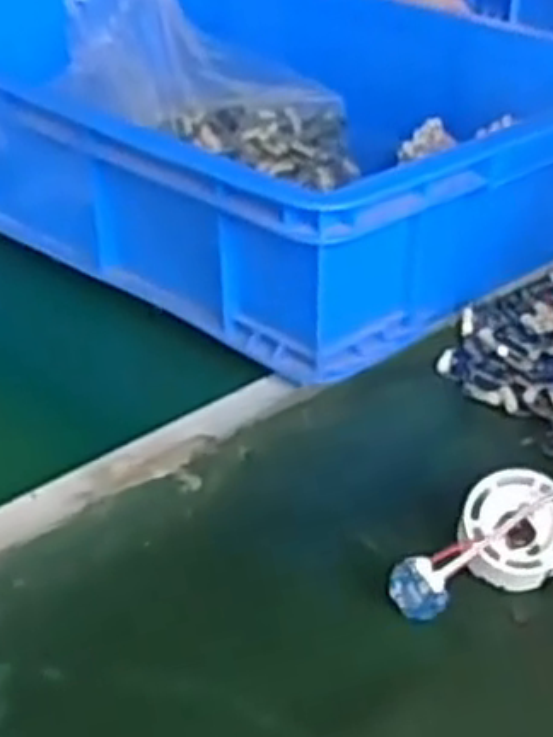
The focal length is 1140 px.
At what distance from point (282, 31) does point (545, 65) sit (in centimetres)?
28.6

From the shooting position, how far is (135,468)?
1.964 feet

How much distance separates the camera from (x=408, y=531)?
0.564m

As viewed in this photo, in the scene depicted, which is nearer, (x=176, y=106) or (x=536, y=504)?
(x=536, y=504)

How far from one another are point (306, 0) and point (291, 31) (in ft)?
0.103

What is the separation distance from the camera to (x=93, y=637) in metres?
0.502

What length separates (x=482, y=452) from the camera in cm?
63.1

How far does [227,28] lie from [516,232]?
48.2 centimetres

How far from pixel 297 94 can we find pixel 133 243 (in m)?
0.265

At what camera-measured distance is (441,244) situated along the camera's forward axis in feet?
2.370

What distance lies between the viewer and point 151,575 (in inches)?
21.03

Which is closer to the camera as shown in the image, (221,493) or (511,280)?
(221,493)

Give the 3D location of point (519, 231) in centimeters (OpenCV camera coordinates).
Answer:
(17.0, -9.5, 79.4)

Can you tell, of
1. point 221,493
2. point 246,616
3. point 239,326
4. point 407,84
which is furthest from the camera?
point 407,84

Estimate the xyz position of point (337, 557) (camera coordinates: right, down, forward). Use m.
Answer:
(0.029, 0.092, 0.547)

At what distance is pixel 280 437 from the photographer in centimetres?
62.5

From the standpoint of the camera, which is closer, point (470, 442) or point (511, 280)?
point (470, 442)

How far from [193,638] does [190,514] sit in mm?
89

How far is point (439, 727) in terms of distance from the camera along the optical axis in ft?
1.516

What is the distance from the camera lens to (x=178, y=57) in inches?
37.45

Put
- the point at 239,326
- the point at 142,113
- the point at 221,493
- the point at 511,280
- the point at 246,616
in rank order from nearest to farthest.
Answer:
the point at 246,616, the point at 221,493, the point at 239,326, the point at 511,280, the point at 142,113

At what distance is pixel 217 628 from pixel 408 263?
0.290 metres

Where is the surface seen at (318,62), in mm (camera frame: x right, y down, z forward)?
(42, -289, 1121)
